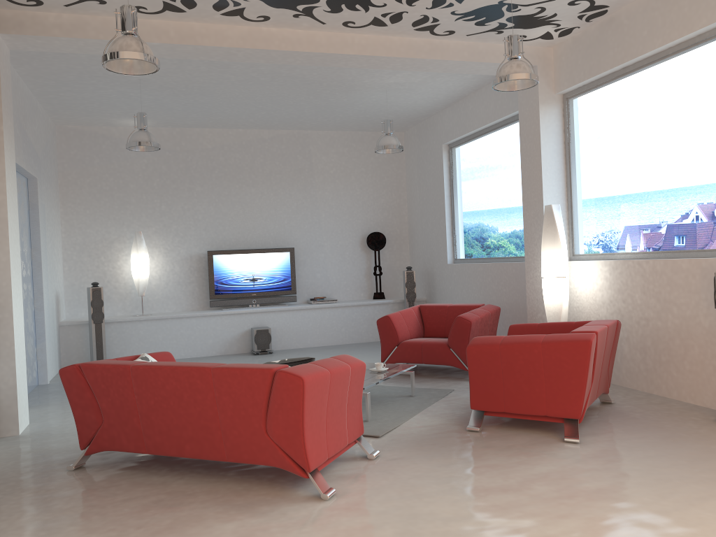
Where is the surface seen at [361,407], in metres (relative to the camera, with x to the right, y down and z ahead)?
(0.02, 0.93, 4.17)

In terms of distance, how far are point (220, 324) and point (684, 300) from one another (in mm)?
6292

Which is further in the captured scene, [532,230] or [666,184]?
[532,230]

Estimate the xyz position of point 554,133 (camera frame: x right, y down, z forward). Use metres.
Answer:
(2.11, -1.45, 6.67)

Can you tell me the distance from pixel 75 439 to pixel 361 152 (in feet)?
22.7

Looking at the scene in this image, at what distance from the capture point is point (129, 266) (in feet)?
30.9

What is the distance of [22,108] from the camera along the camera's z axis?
6875 mm

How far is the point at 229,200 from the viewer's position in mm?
9866

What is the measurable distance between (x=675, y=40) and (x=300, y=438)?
4.40 meters

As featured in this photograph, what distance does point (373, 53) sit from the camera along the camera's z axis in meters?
6.05

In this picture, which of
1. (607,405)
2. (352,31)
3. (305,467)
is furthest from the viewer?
(352,31)

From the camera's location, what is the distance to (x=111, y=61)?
4.29 m

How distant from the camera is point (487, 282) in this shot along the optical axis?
8259 millimetres

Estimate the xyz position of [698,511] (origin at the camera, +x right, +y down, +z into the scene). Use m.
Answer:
(1.67, 1.19, 3.04)

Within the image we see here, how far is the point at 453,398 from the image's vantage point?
18.8 feet

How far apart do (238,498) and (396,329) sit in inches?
144

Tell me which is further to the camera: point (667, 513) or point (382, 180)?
point (382, 180)

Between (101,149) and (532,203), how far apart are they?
20.9 ft

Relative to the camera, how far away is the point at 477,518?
3081mm

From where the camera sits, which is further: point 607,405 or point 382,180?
point 382,180

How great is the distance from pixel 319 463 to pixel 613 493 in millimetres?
1606

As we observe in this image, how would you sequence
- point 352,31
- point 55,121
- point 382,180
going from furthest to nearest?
point 382,180 → point 55,121 → point 352,31

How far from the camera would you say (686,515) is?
3.00 metres
